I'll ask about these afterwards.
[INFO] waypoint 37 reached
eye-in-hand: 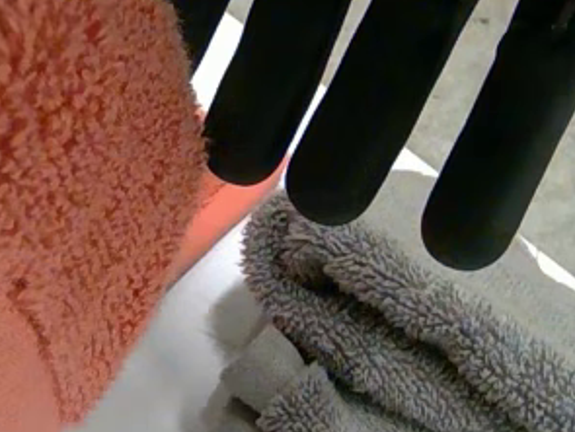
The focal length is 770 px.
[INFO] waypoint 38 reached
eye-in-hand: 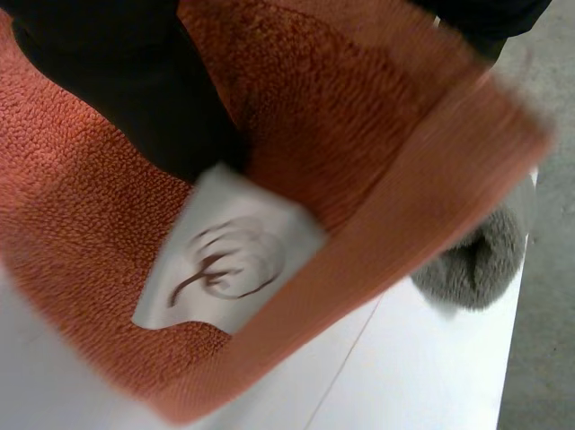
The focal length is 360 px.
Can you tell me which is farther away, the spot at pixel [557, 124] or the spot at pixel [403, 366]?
the spot at pixel [557, 124]
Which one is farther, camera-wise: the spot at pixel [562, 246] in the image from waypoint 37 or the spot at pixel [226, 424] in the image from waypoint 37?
the spot at pixel [562, 246] in the image from waypoint 37
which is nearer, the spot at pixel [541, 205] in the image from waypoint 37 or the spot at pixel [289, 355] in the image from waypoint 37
the spot at pixel [289, 355] in the image from waypoint 37
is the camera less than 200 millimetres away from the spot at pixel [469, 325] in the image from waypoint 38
no
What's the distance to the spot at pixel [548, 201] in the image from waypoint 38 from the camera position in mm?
608 millimetres
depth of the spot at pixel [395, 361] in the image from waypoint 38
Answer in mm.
228 millimetres
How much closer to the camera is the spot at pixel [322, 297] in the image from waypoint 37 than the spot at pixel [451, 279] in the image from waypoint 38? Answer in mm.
35 millimetres
